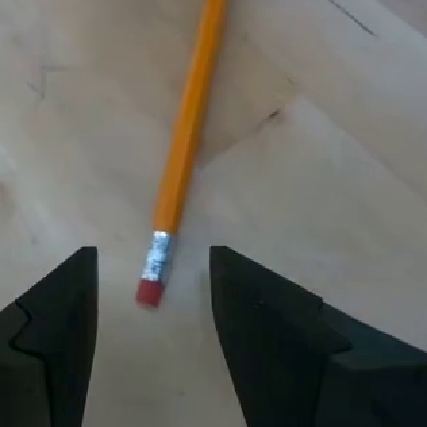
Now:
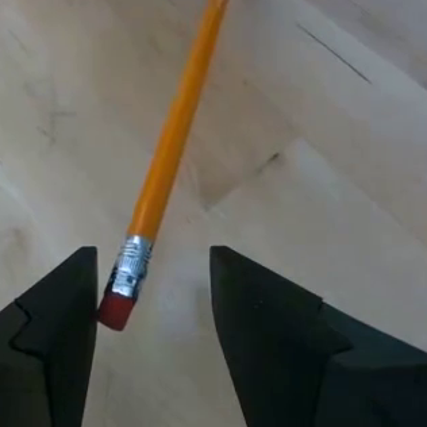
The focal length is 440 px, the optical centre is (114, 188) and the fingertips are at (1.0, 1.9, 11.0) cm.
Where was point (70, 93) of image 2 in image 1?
[64, 48]
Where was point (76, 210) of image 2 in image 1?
[66, 169]
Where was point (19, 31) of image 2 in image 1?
out of view
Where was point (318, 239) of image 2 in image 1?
[318, 200]
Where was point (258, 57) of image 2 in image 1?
[260, 11]
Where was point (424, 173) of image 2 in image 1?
out of view
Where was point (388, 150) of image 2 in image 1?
[394, 108]
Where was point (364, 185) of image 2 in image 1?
[367, 144]
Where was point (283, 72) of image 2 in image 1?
[285, 26]
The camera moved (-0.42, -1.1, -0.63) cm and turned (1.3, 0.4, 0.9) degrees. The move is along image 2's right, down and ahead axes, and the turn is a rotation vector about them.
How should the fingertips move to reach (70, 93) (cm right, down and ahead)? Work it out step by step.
In image 1: (64, 48)
Lens distortion: small
With the camera's turn undone = (64, 48) rotated by (-1.3, -0.4, -0.9) degrees = (59, 60)
Disparity in y = 60 - 93 = -33 px
Pixels from centre = 60 - 188 = -128 px
Depth = (focal length * move down - pixels from centre * move ahead) / disparity = (440 * (-1.1) - (-128) * (-0.63)) / (-33) = (-484 - 80.64) / (-33) = -564.64 / (-33) = 17.1 cm
Right of the camera = (x - centre x) * depth / focal length = (70 - 114) * 17.1 / 440 = -1.7 cm
Down from the camera = (y - centre y) * depth / focal length = (93 - 188) * 17.1 / 440 = -3.7 cm
Offset = (right, down, depth) - fingertips = (-1.7, -3.7, 17.1) - (1.0, 1.9, 11.0) = (-2.7, -5.6, 6.1) cm
Between the fingers? no
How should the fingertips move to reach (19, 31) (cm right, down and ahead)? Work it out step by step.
In image 1: out of view, so can't triangulate
Estimated depth ~ 17.8 cm
Right of the camera = (x - centre x) * depth / focal length = (19 - 114) * 17.8 / 440 = -3.8 cm
Down from the camera = (y - centre y) * depth / focal length = (31 - 188) * 17.8 / 440 = -6.4 cm
Offset = (right, down, depth) - fingertips = (-3.8, -6.4, 17.8) - (1.0, 1.9, 11.0) = (-4.8, -8.3, 6.8) cm
Between the fingers? no
